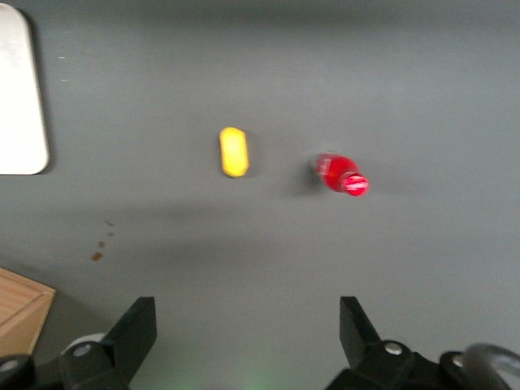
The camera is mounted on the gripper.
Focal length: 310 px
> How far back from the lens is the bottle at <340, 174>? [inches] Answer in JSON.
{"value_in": 16.2}
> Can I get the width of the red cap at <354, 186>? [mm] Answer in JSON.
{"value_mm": 29}
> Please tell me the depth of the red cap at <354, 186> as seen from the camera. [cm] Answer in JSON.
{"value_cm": 37.9}
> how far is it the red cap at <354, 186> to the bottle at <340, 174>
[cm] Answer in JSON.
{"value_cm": 3.8}
